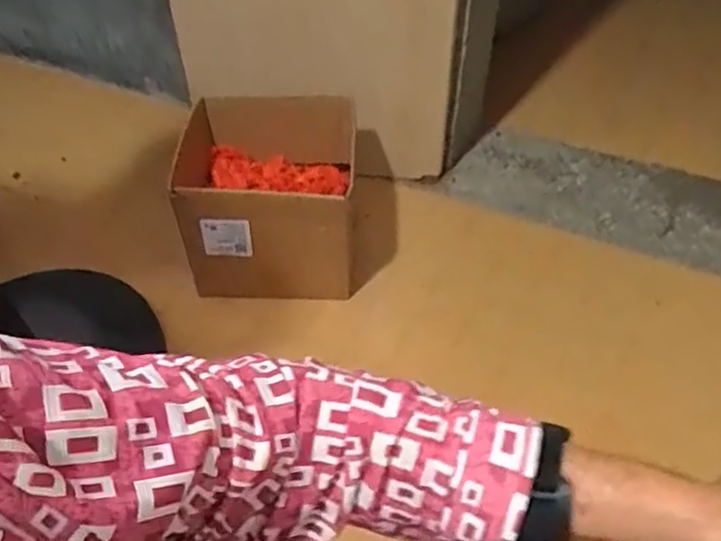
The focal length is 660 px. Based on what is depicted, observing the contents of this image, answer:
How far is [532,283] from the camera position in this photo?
123.5cm

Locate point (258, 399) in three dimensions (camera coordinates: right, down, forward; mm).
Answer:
(-49, 62, 313)

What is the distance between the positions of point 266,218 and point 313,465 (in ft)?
2.543

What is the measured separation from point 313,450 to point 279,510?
0.120 ft

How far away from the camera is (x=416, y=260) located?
122.9 centimetres

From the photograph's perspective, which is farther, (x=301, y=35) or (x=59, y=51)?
(x=59, y=51)

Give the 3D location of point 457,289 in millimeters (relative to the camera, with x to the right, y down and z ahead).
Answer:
(179, 36, 1239)

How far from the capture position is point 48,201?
52.02 inches

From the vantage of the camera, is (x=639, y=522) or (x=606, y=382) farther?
(x=606, y=382)

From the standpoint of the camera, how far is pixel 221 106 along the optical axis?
3.899 ft

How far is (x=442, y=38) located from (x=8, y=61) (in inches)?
38.70

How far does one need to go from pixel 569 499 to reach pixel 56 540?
0.229m

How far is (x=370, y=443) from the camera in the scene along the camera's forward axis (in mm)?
325

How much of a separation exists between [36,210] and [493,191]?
0.964 meters

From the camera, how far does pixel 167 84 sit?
1437 mm

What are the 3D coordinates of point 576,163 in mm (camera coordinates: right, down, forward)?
(489, -244, 1534)

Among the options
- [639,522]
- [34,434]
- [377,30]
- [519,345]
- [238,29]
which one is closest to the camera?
[34,434]

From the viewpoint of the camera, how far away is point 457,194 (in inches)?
56.78

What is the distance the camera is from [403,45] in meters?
1.214

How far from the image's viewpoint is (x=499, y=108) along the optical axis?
2.046 m

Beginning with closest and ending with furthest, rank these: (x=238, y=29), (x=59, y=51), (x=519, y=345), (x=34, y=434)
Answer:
(x=34, y=434) → (x=238, y=29) → (x=519, y=345) → (x=59, y=51)

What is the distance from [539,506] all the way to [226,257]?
0.914 metres

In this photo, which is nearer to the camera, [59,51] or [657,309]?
[657,309]
